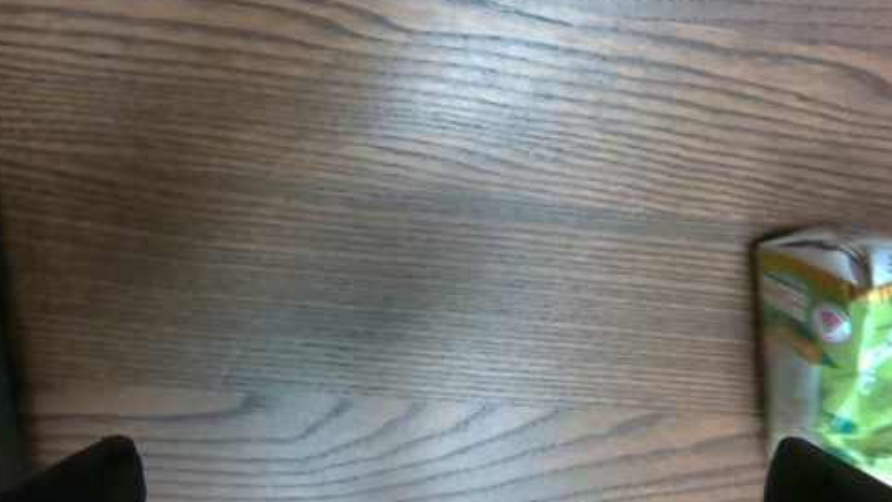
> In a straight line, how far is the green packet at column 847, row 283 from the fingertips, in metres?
about 0.200 m
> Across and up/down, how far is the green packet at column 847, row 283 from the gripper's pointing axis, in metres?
right by 0.152 m, down by 0.033 m
